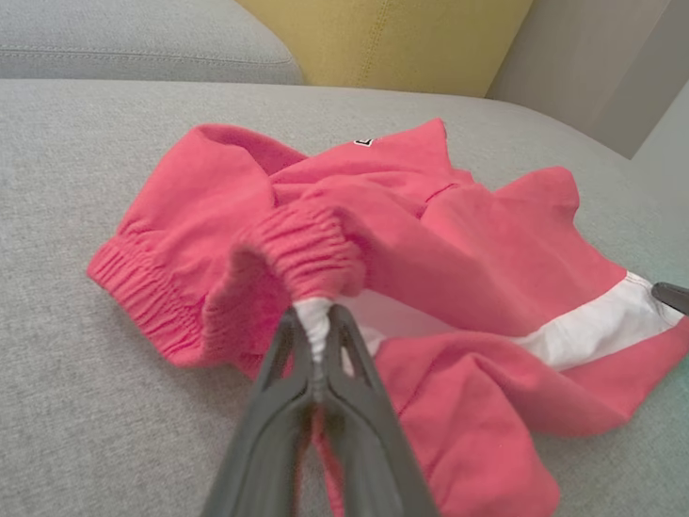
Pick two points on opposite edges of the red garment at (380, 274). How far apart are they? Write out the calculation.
Real size ~ 20.0 cm
Edge pixels: (190, 131), (592, 433)
Size in the image = sqrt((592 - 190)**2 + (433 - 131)**2) = 503 px
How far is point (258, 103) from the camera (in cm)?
36.3
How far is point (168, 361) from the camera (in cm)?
15.2
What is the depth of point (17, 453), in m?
0.131
